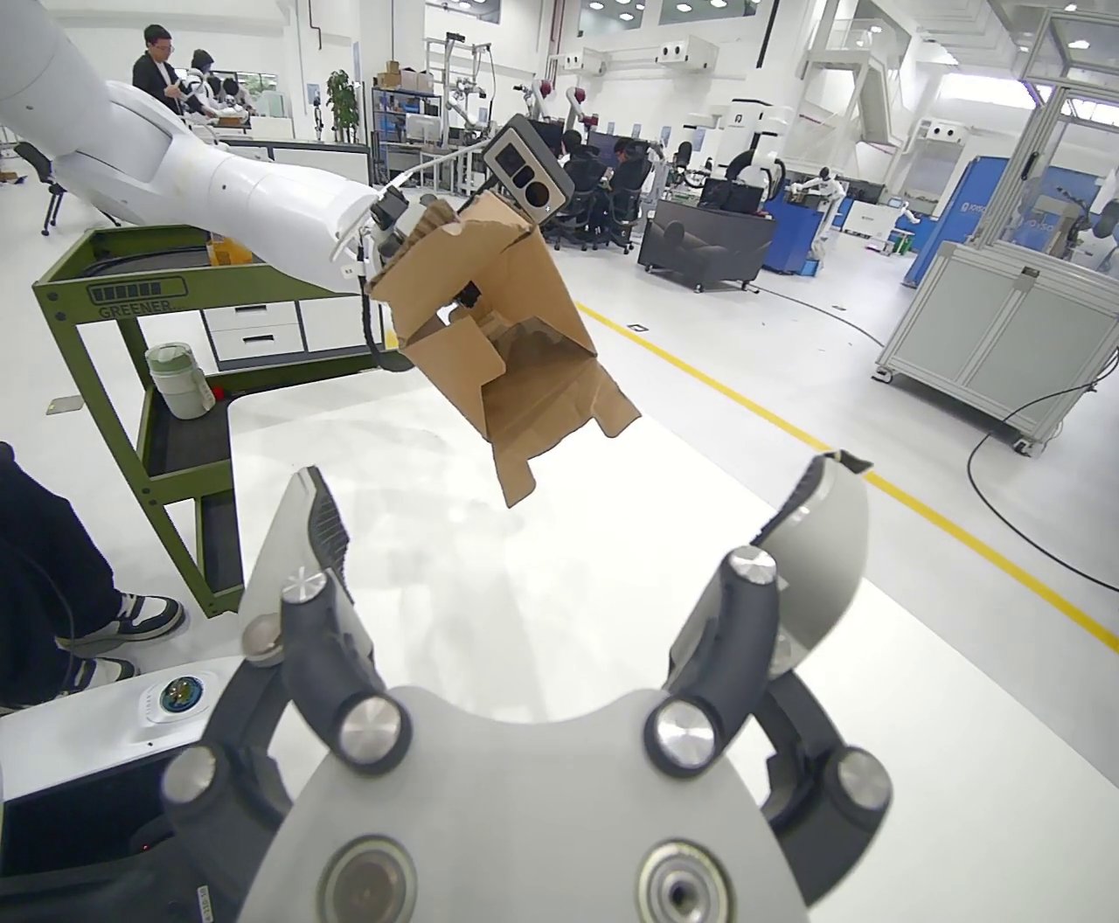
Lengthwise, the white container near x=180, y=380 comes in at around 148 mm.
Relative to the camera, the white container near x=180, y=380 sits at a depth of 771 mm.
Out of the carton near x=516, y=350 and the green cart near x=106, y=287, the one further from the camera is the green cart.
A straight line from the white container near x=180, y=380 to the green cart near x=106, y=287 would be 322 mm long.
